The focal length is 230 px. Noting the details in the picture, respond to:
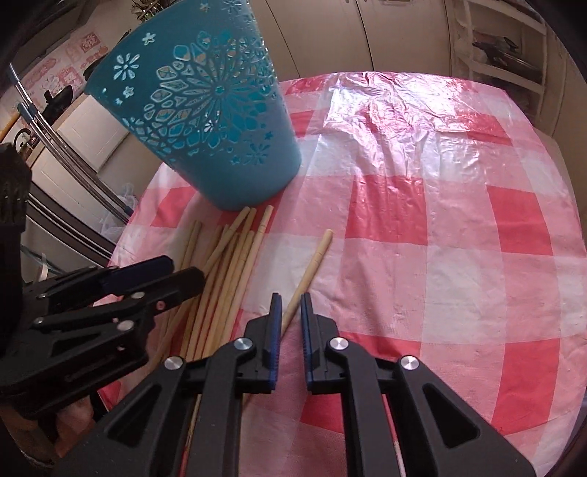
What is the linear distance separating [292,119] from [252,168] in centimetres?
12.4

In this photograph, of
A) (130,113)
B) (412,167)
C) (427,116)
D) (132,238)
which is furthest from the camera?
(132,238)

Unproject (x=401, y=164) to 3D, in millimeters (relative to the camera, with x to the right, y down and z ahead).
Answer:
(84, -63, 153)

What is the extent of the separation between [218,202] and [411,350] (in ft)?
0.570

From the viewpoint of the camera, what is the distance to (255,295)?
14.1cm

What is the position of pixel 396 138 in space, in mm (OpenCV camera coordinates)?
(91, -94, 167)

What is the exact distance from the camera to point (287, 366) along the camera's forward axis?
11.3 cm

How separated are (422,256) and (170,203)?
25.2cm

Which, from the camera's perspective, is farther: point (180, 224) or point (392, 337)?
point (180, 224)

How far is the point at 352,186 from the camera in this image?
6.24 inches

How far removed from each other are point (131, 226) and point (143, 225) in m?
0.035

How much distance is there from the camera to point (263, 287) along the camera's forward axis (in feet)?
0.468

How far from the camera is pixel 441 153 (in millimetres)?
145

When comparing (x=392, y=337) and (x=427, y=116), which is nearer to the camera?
(x=392, y=337)

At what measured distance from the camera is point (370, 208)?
14.5 centimetres

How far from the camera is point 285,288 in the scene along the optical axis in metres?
0.138

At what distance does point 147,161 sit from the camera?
98.6 cm

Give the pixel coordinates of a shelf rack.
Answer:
[506,55]
